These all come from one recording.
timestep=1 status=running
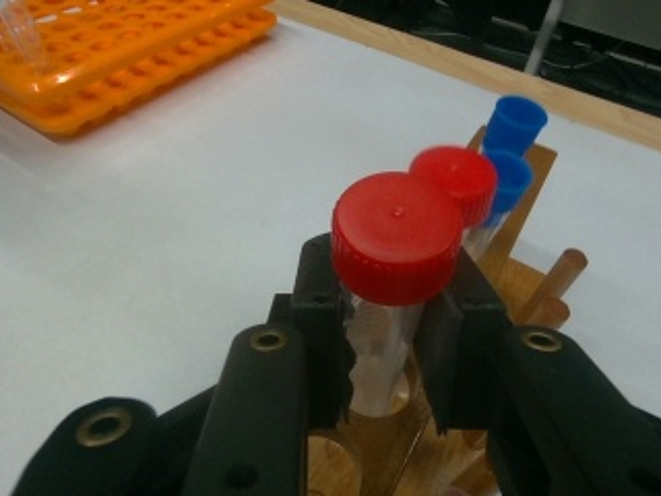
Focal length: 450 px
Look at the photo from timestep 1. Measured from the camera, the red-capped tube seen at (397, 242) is 2.8 in away.
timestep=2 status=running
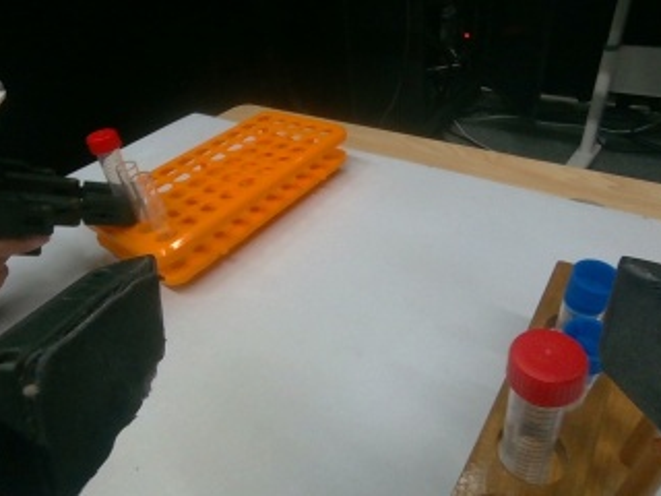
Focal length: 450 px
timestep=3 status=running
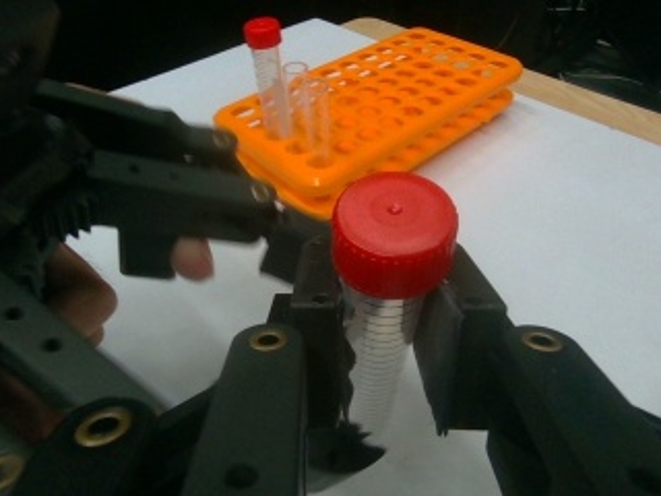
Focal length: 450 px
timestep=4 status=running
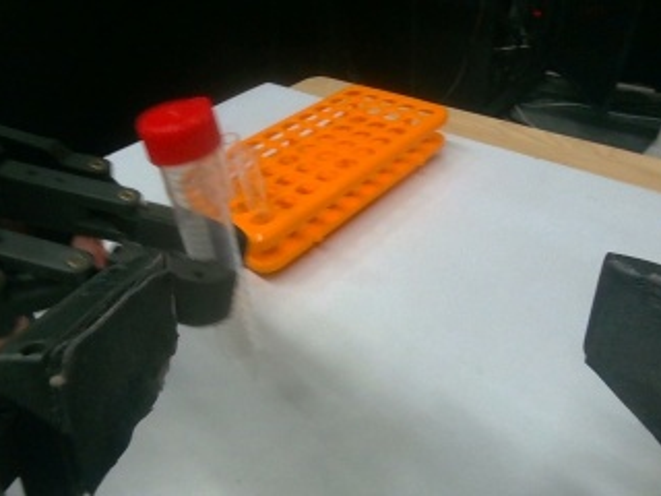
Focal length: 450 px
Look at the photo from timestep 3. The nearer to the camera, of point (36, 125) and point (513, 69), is point (36, 125).
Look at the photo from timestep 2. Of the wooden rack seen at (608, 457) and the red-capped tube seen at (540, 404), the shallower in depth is the red-capped tube.
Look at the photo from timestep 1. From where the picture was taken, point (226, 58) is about 15.9 in away.
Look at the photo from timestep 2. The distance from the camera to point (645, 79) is 55.1 in.
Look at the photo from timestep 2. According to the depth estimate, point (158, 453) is 10.2 in from the camera.
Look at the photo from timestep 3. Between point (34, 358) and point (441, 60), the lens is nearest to point (34, 358).
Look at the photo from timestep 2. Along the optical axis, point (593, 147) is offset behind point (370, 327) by 50.0 in.
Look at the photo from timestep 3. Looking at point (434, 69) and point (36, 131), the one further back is point (434, 69).
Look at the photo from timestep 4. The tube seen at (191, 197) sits 5.1 in from the camera.
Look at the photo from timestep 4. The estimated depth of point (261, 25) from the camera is 53.9 in.
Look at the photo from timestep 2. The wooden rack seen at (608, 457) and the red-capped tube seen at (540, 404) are 2.1 in apart.
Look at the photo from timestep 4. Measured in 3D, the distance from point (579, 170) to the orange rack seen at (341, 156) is 8.6 in.
